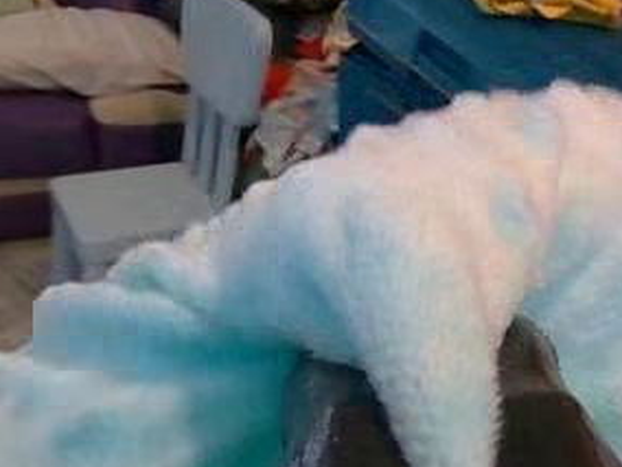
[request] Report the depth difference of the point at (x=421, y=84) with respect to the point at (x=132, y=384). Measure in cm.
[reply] 103.7 cm
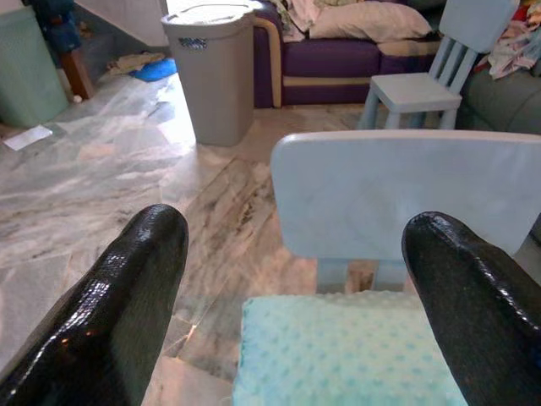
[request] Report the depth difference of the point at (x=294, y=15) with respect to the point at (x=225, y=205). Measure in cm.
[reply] 42.0 cm
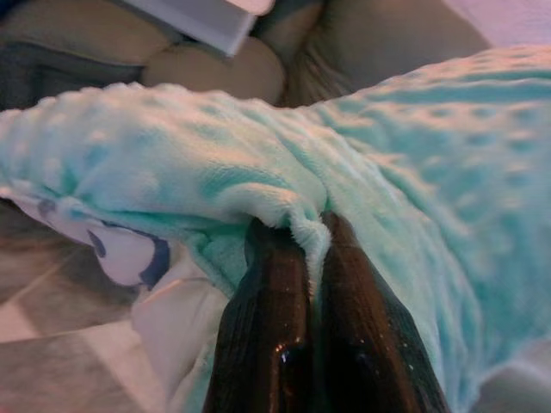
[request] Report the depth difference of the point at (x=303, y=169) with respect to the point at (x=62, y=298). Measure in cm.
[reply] -79.2 cm
